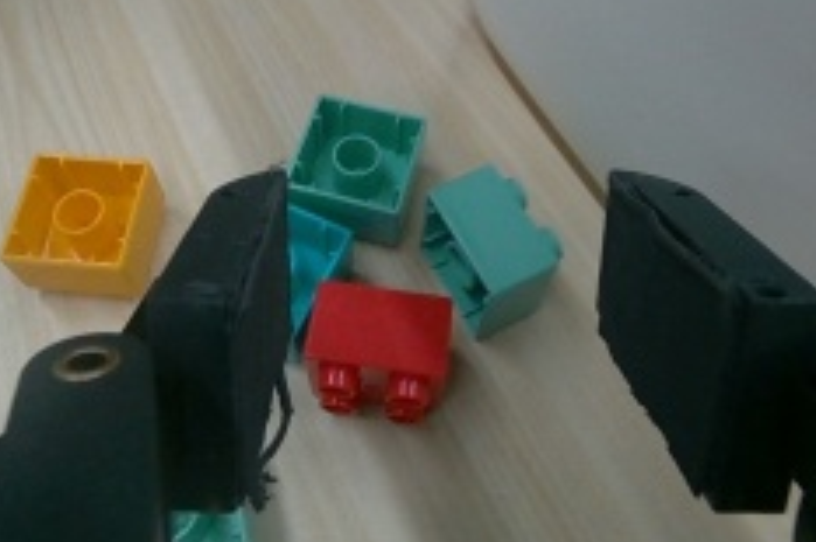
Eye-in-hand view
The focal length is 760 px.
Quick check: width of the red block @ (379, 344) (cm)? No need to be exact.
3
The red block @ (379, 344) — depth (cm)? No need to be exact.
17
